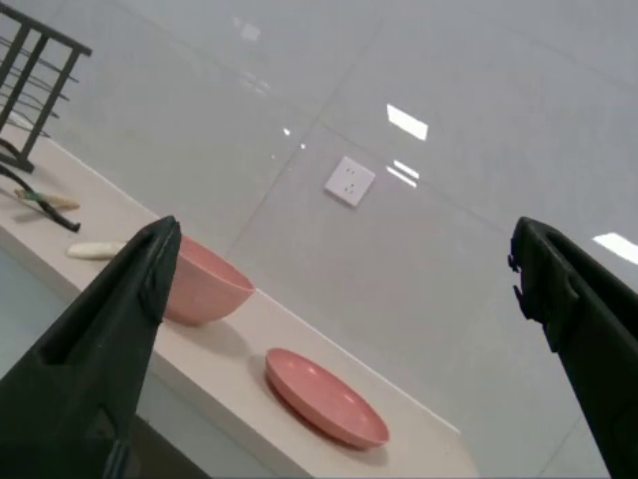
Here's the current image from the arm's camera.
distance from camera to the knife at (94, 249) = 0.508 m
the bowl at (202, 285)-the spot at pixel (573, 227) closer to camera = The bowl at (202, 285)
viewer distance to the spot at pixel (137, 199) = 1.090 m
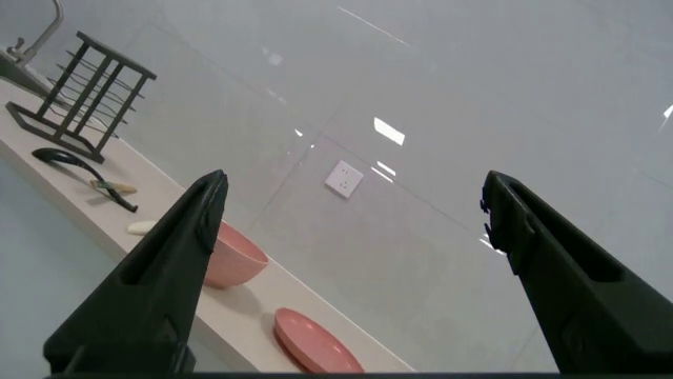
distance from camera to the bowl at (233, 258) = 0.466 m
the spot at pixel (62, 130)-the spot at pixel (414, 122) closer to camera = The spot at pixel (62, 130)
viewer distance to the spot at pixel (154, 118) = 1.171 m
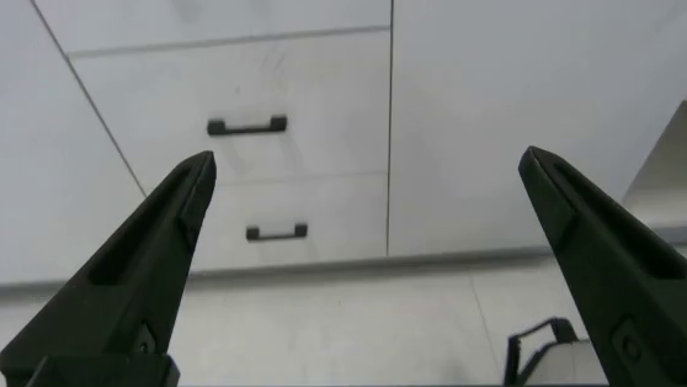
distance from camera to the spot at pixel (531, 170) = 0.126 m
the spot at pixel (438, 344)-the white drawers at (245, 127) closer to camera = The white drawers at (245, 127)
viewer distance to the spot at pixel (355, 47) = 0.457 m
